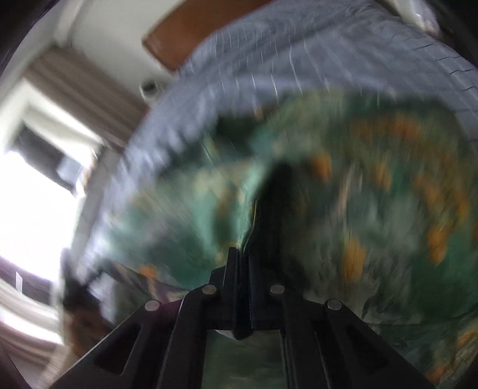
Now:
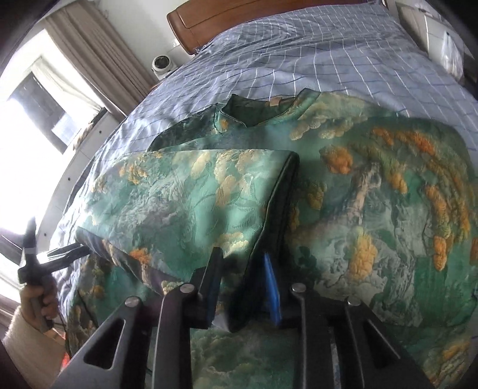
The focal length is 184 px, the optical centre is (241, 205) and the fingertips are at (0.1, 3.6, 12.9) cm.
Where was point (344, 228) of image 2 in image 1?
[328, 233]
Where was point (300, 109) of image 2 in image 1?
[281, 115]
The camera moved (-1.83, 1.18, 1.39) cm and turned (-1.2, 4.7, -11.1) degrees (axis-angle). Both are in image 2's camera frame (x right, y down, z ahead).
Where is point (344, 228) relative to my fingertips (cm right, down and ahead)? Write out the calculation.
Match in image 1: (328, 233)
Lens distortion: too large to triangulate
Depth ≈ 11.1 cm
Right of the camera ≈ 7.1 cm
Down from the camera ≈ 1.6 cm
From the fingertips = (right, down, depth) - fingertips = (7.1, 1.6, 11.1) - (0.1, 3.6, 12.9) = (7.0, -2.0, -1.8) cm
Between the fingers? no
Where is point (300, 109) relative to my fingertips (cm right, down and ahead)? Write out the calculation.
Match in image 1: (281, 115)
Lens distortion: too large to triangulate
Depth ≈ 19.4 cm
Right of the camera ≈ 7.3 cm
Down from the camera ≈ -11.6 cm
From the fingertips = (right, down, depth) - fingertips = (7.3, -11.6, 19.4) - (0.1, 3.6, 12.9) = (7.2, -15.2, 6.5) cm
Between the fingers? no
